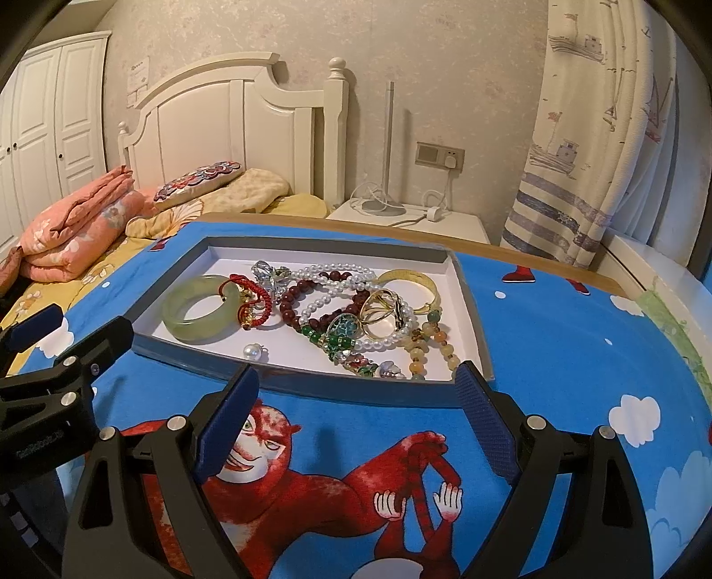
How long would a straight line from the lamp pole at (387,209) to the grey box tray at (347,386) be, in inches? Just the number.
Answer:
32.7
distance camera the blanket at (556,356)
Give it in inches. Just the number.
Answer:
7.8
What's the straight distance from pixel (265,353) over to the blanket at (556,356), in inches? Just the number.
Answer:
9.9
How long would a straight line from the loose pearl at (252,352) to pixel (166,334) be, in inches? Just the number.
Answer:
3.7
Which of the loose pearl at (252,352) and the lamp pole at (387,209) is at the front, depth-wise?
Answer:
loose pearl
